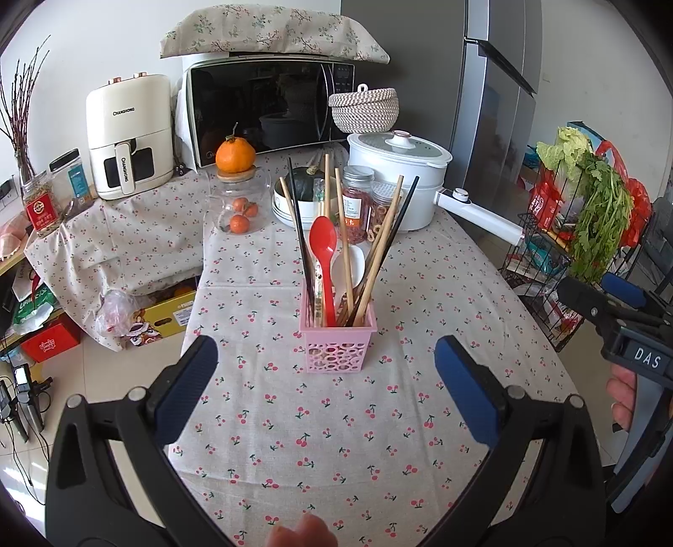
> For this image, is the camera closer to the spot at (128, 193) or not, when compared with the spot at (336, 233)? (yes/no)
No
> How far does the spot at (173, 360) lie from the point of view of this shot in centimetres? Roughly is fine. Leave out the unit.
61
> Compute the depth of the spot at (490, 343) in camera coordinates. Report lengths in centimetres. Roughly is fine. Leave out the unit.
34
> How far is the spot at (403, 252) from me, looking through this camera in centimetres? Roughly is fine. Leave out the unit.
51
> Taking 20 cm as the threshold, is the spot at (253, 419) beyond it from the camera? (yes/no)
Yes
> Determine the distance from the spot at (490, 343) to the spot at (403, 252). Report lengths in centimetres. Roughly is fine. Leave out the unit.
25
